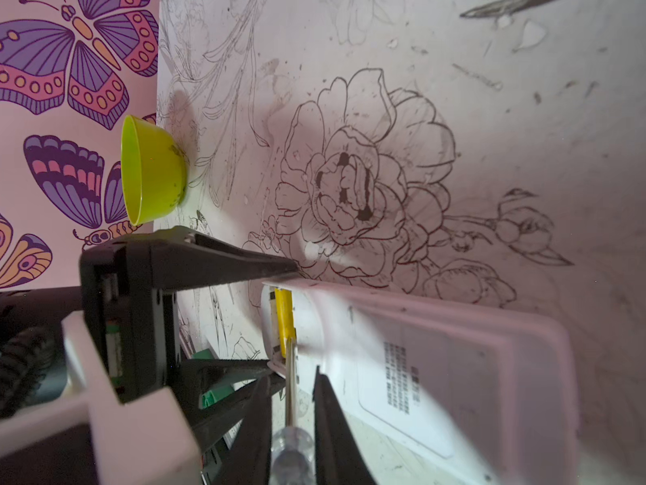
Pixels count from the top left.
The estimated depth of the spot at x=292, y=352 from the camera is 6.1 in.
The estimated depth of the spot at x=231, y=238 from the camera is 9.2 in.
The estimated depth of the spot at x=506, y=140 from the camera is 3.8 in.
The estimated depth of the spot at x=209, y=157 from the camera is 9.8 in.
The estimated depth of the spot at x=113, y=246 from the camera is 4.7 in.
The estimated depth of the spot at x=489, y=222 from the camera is 4.0 in.
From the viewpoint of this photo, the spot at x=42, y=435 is 2.2 in away.
